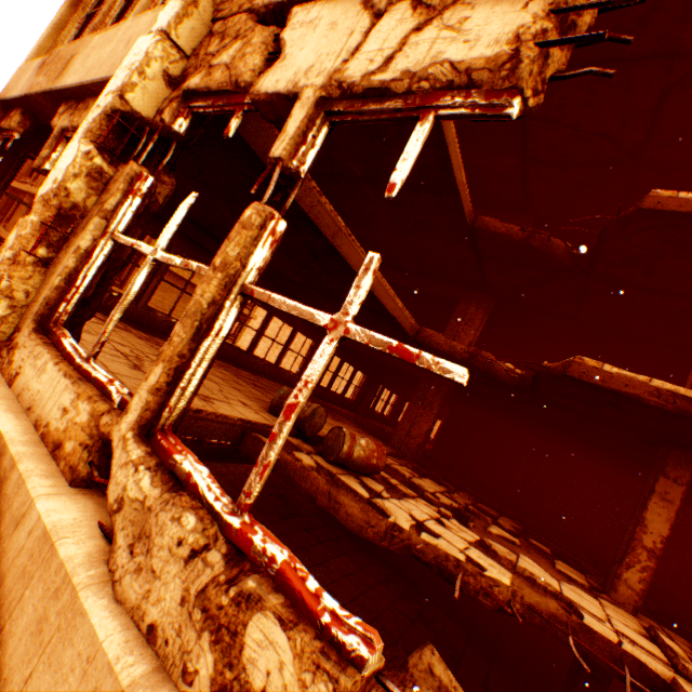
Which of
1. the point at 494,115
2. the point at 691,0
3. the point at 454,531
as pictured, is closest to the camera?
the point at 494,115

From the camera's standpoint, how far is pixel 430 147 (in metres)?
6.45

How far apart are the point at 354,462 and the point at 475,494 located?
6.18 meters

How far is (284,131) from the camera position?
5.63 ft

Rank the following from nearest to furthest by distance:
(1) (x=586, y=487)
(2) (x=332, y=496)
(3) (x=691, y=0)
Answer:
1. (2) (x=332, y=496)
2. (3) (x=691, y=0)
3. (1) (x=586, y=487)

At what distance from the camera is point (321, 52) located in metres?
1.79

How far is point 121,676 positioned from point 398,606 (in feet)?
29.9

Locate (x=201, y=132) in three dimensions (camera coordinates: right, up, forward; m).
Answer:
(-1.21, 1.79, 2.90)

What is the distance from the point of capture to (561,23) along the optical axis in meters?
1.27

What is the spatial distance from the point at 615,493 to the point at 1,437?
15.7 metres

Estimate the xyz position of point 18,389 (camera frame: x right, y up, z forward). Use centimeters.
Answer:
(-193, -26, 204)

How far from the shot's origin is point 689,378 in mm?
6355

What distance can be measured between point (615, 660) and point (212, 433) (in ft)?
17.5

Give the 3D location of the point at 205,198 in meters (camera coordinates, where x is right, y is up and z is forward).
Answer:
(-2.28, 2.40, 5.64)

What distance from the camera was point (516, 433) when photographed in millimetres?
13852

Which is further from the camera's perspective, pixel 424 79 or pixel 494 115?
pixel 424 79

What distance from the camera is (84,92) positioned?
342 centimetres

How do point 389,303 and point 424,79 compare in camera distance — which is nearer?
point 424,79

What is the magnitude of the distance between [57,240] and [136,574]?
7.75 ft

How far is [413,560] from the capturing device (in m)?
11.3

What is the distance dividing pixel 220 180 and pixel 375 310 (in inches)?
146

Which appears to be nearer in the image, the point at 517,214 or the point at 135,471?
the point at 135,471

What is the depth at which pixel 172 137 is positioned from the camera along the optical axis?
2.54 m
